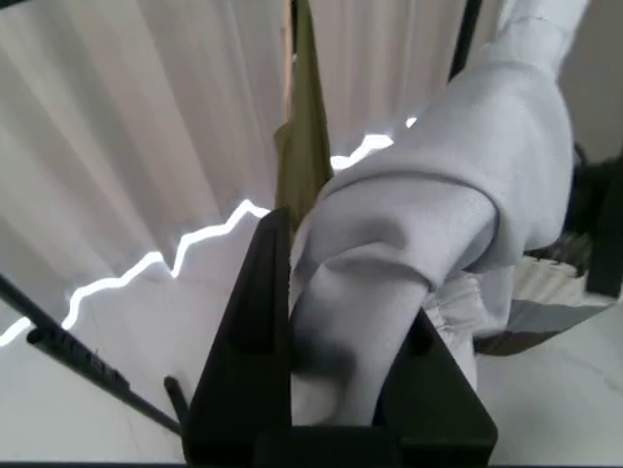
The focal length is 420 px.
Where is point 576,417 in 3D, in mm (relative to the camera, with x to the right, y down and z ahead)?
(693, 482, 1162)

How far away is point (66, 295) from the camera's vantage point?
1.407 m

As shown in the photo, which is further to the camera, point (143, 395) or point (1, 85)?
point (143, 395)

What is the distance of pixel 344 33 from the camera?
135.0 centimetres

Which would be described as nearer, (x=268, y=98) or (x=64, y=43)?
(x=64, y=43)

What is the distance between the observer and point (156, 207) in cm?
138.9

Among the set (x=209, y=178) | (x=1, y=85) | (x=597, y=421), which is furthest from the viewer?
(x=209, y=178)

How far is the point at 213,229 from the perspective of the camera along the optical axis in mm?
1609

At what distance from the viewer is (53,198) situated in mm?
1162

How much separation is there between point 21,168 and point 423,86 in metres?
1.488

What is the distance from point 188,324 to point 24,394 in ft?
1.808

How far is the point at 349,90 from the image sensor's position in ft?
5.094

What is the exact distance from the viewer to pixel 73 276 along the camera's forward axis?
140.3 cm

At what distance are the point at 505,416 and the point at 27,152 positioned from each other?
1.437m

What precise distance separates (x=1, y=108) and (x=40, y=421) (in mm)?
904

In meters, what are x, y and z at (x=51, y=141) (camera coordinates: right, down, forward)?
(-0.679, -0.243, 1.044)

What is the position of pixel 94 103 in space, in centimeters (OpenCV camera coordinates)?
(-55.8, -33.6, 103.8)

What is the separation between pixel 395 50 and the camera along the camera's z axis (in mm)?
1522

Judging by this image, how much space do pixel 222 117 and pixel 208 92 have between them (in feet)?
0.350

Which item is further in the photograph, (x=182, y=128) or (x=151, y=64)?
(x=182, y=128)

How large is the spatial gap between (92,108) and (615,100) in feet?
5.558

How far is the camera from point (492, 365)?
1.258 m

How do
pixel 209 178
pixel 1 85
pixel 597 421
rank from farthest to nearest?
pixel 209 178, pixel 597 421, pixel 1 85
